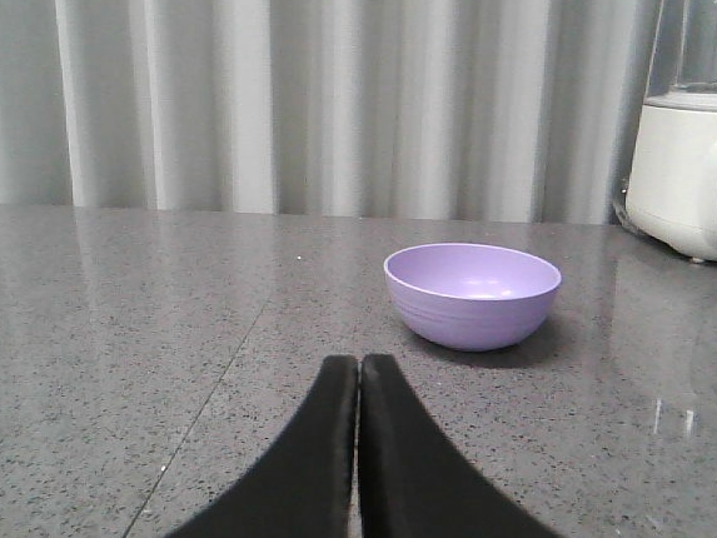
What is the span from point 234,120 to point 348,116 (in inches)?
6.52

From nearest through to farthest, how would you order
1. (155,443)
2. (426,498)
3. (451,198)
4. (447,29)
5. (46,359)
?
(426,498)
(155,443)
(46,359)
(447,29)
(451,198)

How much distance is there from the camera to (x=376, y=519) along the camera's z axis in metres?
0.085

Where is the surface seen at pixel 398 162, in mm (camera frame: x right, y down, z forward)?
(57, -154, 887)

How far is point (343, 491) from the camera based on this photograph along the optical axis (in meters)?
0.075

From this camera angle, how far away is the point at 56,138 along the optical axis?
0.931 metres

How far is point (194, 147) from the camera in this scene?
90.1 centimetres

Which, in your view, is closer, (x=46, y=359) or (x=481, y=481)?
(x=481, y=481)

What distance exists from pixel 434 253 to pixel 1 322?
1.192ft

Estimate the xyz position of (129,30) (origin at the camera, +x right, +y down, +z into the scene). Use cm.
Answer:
(-32.1, -33.5, 87.0)

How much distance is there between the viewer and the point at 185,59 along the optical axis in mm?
854

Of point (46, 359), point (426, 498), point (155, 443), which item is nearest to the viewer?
point (426, 498)

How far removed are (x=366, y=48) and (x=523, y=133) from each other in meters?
0.242

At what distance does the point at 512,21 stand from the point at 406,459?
82.6 centimetres

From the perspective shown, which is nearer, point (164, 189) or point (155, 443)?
point (155, 443)

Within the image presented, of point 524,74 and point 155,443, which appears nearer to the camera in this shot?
point 155,443

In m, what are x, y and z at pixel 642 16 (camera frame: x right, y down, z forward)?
(0.354, -0.315, 0.770)

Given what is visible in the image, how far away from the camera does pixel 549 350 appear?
0.481 m

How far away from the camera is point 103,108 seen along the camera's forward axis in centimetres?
89.3

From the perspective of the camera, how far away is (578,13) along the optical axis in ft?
2.642

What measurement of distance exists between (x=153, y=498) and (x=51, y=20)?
790 mm

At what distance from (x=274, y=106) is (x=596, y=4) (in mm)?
443

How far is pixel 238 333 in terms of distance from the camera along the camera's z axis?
50.4 centimetres
